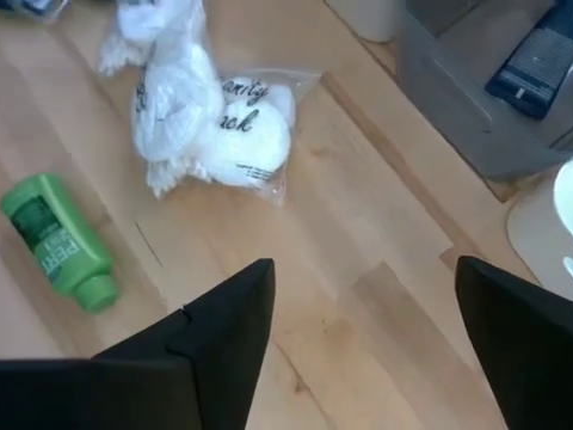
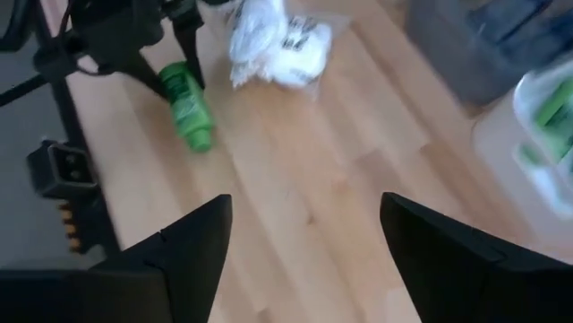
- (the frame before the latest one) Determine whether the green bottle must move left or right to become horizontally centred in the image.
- right
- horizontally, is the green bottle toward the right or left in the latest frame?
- left
